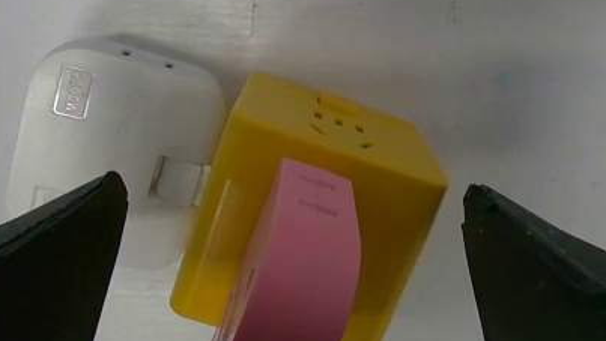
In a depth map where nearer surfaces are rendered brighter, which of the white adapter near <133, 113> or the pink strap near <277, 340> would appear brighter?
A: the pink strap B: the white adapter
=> A
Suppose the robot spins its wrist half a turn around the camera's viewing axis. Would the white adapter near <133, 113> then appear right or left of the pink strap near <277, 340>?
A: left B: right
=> B
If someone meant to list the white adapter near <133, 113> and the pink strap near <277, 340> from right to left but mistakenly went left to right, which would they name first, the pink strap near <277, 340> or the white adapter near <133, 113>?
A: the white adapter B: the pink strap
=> A
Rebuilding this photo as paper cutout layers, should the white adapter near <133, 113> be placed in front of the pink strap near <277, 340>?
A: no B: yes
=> A
